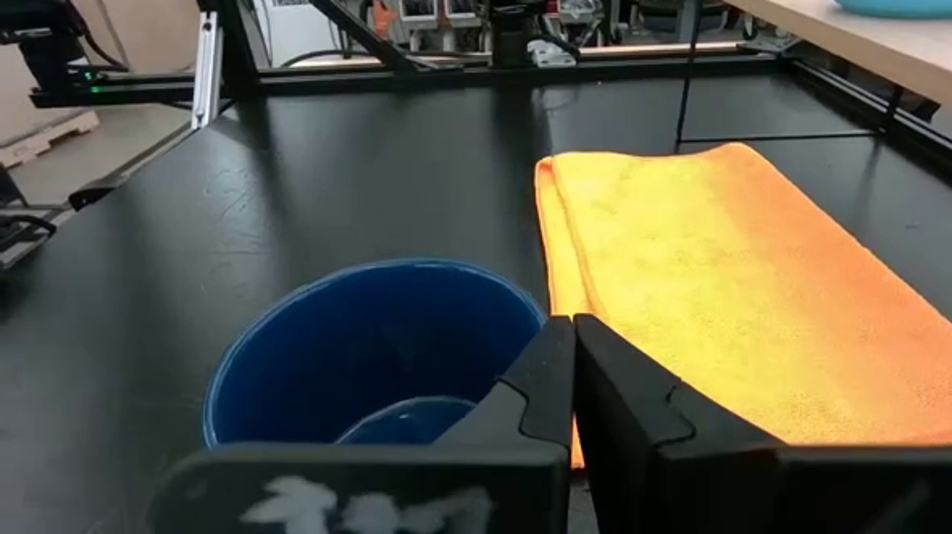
Operator question: how far should I jog the arm left/right and up/down to center on the dark-blue mug at 376,355? Answer: 2.9 inches to the left, 2.8 inches down
if the hand moves 2 inches straight ahead, does it still fall short of the dark-blue mug at 376,355
Return a boolean. Answer: true
